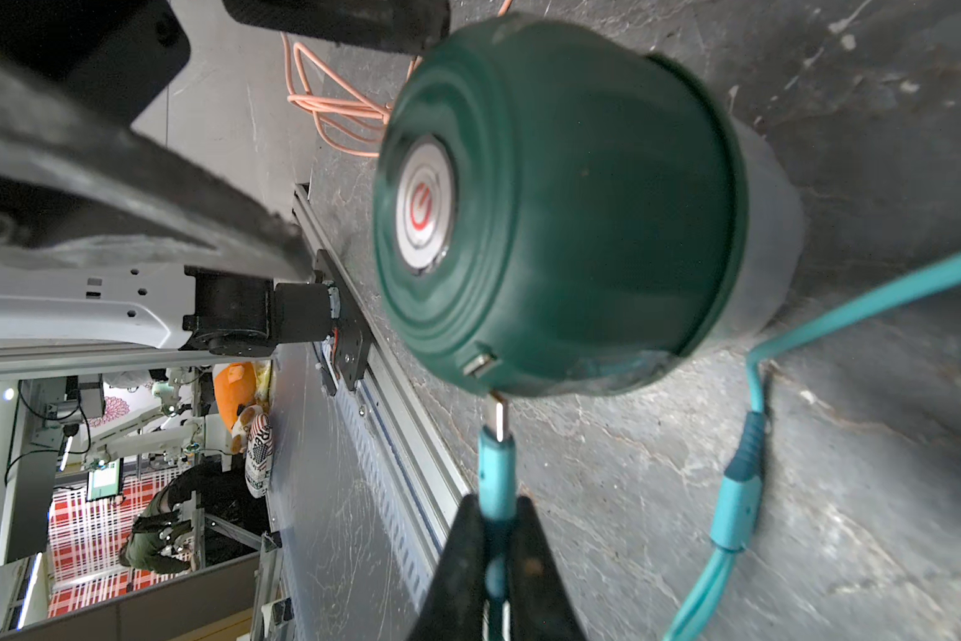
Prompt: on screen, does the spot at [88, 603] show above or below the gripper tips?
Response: Below.

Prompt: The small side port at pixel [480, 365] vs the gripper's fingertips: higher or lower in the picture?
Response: Higher.

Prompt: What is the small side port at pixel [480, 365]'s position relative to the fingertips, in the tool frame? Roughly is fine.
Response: Left by 5 mm / up by 38 mm / forward by 1 mm.

